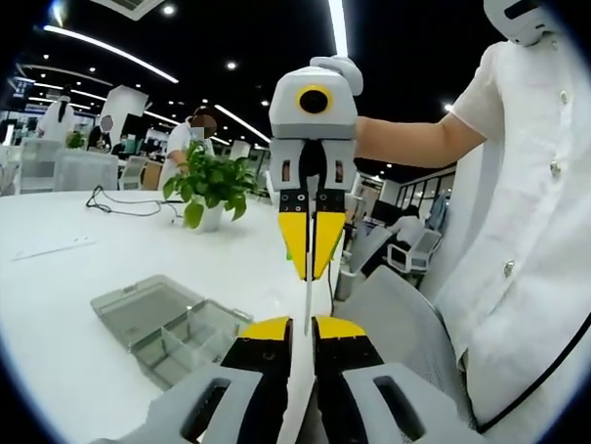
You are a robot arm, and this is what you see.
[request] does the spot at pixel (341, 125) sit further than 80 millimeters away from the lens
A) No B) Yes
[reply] B
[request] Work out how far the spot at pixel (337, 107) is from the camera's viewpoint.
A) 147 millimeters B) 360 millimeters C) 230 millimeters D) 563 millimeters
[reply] A
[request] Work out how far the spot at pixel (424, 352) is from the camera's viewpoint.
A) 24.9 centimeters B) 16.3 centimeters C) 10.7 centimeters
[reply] B
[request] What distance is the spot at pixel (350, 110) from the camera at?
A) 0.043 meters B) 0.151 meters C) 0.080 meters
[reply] B
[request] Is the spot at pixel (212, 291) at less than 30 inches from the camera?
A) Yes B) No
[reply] A
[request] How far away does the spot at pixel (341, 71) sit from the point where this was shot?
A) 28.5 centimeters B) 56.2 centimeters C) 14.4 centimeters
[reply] C
